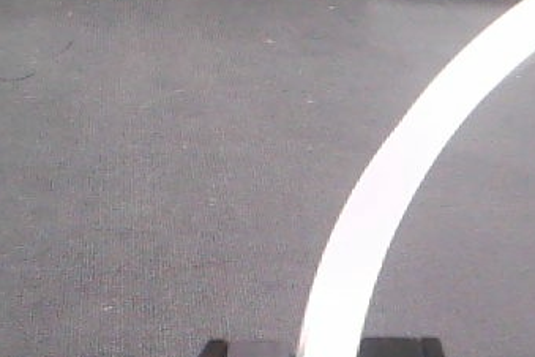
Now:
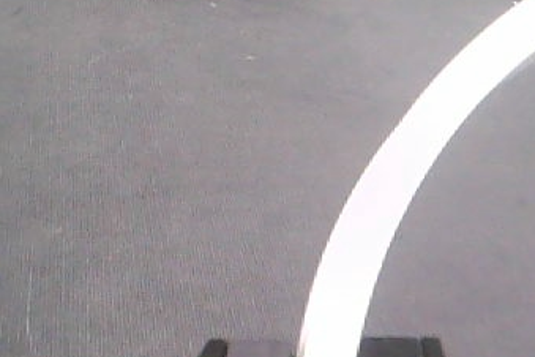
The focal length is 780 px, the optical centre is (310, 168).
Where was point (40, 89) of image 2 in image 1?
[90, 135]
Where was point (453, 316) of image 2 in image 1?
out of view
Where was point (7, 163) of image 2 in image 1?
[56, 221]
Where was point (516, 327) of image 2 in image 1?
out of view
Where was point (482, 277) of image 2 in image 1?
out of view
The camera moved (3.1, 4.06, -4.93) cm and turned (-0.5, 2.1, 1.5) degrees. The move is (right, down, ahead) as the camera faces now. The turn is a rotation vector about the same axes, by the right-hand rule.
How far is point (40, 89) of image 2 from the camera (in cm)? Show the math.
Same point in image 1: (90, 135)
Lens distortion: small
Without the rotation = (90, 135) rotated by (0.5, -2.1, -1.5) degrees = (58, 134)
Shift in y = 134 - 89 = 45 px
Pixels from centre = 134 - 168 = -34 px
Depth = (focal length * move down - pixels from centre * move ahead) / shift = (780 * 4.06 - (-34) * (-4.93)) / 45 = (3166.8 - 167.62) / 45 = 2999.18 / 45 = 66.6 cm
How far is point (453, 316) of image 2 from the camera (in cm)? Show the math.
Same point in image 1: out of view, so can't triangulate
Depth ≈ 52.9 cm
